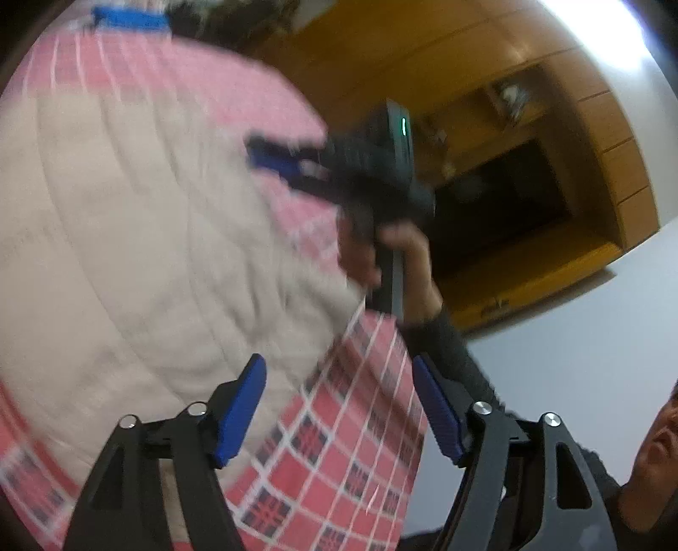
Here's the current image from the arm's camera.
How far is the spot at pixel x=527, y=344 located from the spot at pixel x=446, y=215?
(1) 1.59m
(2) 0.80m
1
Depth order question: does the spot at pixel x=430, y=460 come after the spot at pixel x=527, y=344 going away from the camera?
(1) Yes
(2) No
2
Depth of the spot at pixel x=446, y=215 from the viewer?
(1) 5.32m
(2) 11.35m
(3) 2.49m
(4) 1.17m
3
